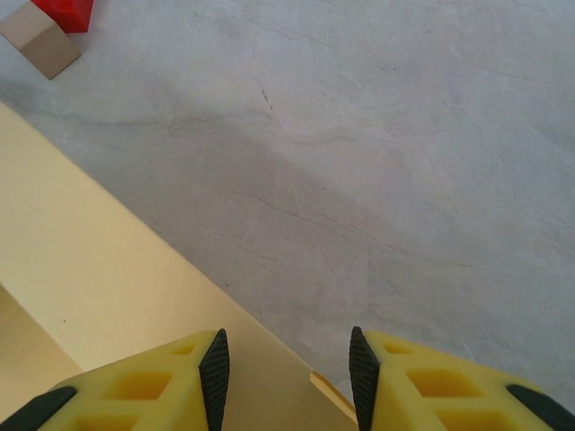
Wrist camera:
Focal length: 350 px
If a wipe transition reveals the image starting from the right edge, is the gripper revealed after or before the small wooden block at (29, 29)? before
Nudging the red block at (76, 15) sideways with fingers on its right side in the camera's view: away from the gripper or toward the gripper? away from the gripper
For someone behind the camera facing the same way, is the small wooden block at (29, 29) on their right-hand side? no
